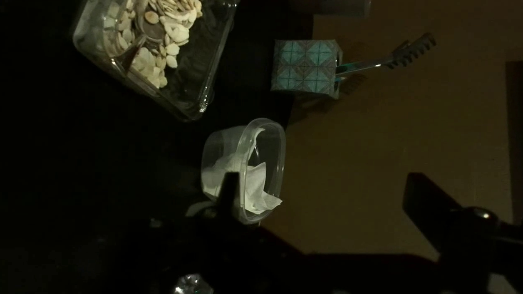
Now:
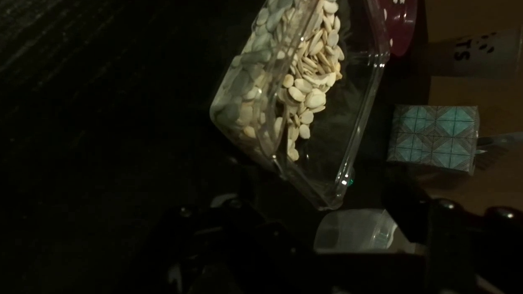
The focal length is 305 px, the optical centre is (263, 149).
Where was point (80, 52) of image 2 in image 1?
out of view
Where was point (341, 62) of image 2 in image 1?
[202, 1]
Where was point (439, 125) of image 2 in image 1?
[308, 57]
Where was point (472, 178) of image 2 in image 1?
[339, 101]
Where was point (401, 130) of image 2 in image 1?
[280, 62]
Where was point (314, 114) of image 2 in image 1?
[180, 46]
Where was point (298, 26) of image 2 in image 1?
out of view
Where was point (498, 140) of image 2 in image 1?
[351, 68]
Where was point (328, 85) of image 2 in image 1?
[189, 19]
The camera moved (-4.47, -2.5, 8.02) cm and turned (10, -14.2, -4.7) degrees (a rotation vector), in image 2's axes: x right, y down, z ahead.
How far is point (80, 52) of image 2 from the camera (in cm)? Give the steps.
Match in image 1: out of view, so can't triangulate
Depth ≈ 15.1 cm
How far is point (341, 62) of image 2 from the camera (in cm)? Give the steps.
Match in image 1: (202, 1)
Lens distortion: small
Corrected for the turn = (202, 1) rotated by (-10, 14.2, 4.7) degrees = (289, 63)
Shift in x = 289 − 341 = -52 px
Pixels from centre = 289 − 263 = 26 px
Depth = (focal length × move right − pixels from centre × move ahead) / shift = (305 × (-4.47) − 26 × 8.02) / (-52) = (-1363.35 − 208.52) / (-52) = -1571.87 / (-52) = 30.2 cm
